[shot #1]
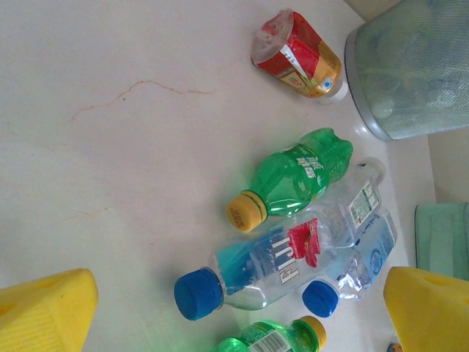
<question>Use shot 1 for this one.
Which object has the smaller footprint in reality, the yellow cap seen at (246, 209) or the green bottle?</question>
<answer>the yellow cap</answer>
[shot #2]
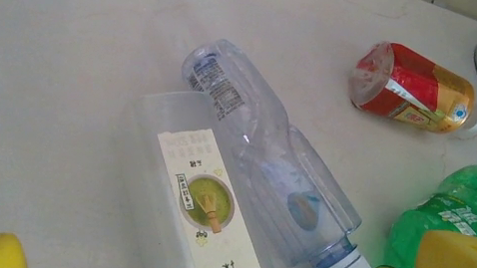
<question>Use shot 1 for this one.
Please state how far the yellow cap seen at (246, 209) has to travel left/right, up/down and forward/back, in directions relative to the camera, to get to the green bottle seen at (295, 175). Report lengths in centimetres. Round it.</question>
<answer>4 cm to the right, 3 cm up, 2 cm forward</answer>
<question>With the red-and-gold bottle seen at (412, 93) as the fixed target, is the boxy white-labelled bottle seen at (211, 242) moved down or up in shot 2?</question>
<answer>up</answer>
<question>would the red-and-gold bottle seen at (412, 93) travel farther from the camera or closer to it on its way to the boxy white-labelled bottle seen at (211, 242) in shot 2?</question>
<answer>closer</answer>
